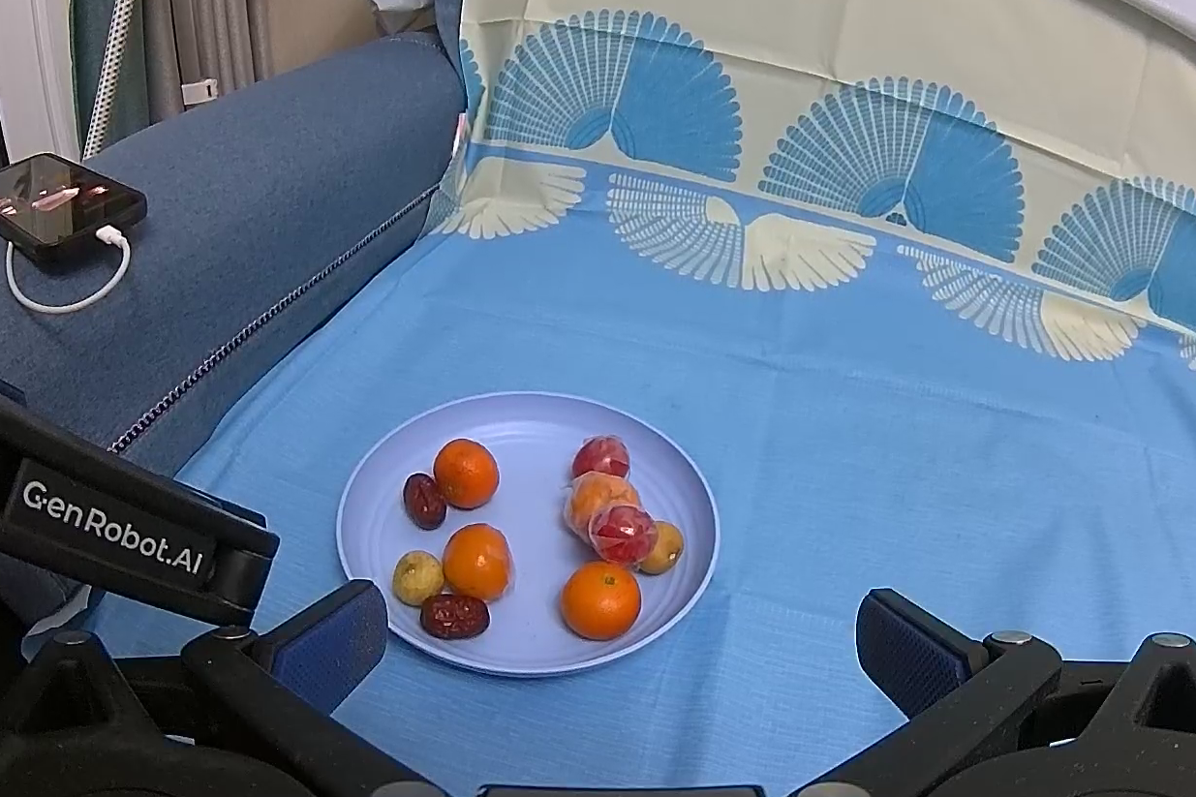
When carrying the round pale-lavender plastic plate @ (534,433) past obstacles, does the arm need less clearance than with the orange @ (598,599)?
no

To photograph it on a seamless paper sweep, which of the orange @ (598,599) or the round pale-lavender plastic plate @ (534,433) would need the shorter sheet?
the orange

